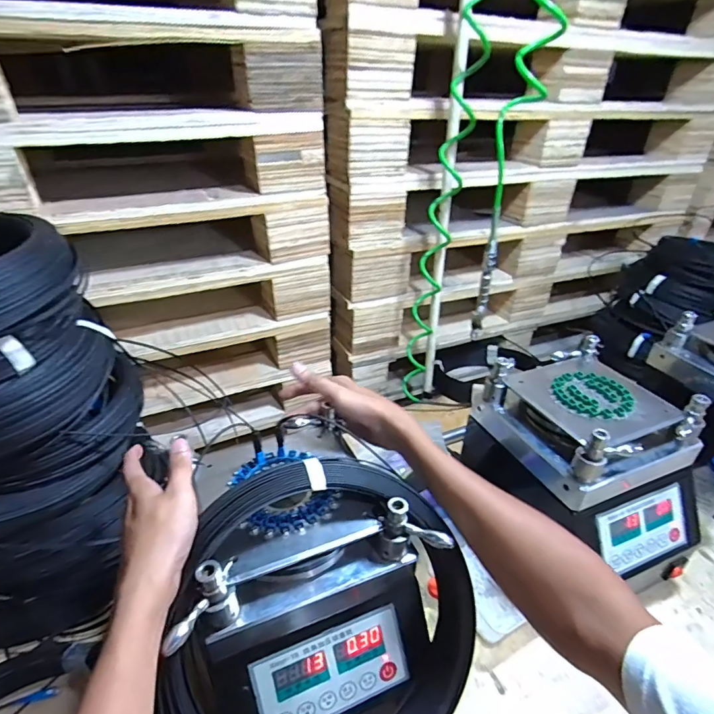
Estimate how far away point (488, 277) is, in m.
0.827
